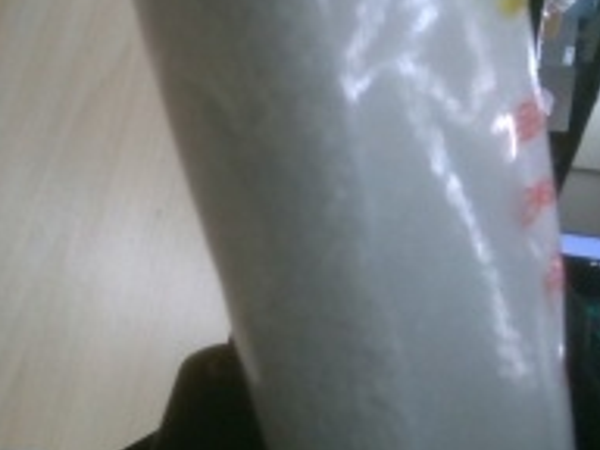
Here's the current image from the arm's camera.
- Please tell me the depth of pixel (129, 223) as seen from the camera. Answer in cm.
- 32.6 cm, roughly.
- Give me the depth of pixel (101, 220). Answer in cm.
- 30.3 cm from the camera.
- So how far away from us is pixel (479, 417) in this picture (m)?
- Around 0.060 m.
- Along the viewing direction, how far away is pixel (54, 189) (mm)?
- Estimated at 269 mm.
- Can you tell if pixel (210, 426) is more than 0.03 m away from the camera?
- Yes
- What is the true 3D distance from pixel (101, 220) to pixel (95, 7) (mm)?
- Looks like 90 mm.
